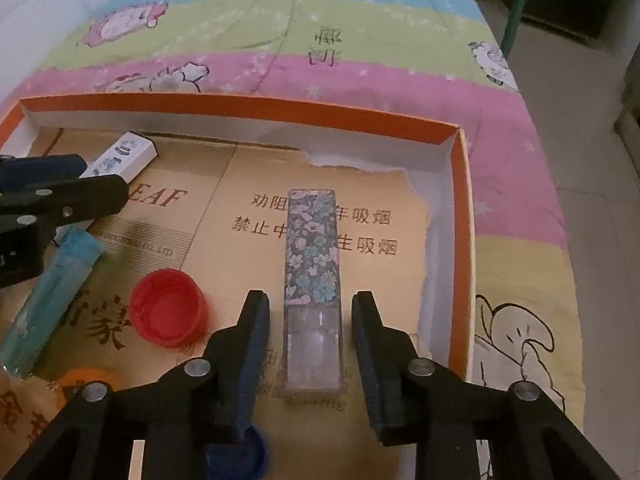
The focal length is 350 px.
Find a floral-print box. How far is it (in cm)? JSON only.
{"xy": [314, 367], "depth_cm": 10.3}
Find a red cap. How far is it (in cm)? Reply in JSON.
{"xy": [166, 312], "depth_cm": 12.3}
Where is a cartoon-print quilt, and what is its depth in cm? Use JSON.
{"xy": [342, 26], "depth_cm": 26.5}
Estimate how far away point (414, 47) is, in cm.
24.6
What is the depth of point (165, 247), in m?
0.148
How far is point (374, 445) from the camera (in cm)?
10.2
